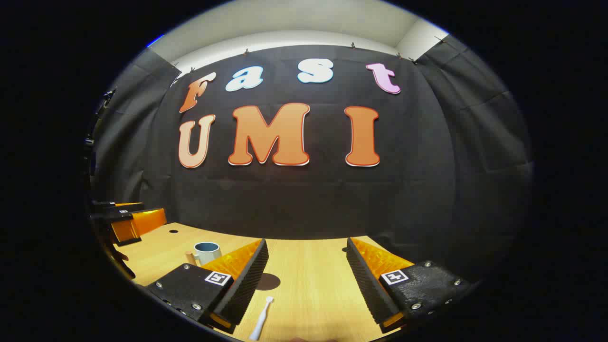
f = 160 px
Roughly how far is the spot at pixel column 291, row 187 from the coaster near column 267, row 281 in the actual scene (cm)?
41.6 centimetres
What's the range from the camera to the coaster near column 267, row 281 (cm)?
30.5 centimetres
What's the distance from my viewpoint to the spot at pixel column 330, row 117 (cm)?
61.0 centimetres
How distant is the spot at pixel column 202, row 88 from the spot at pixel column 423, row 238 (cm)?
163.6 centimetres
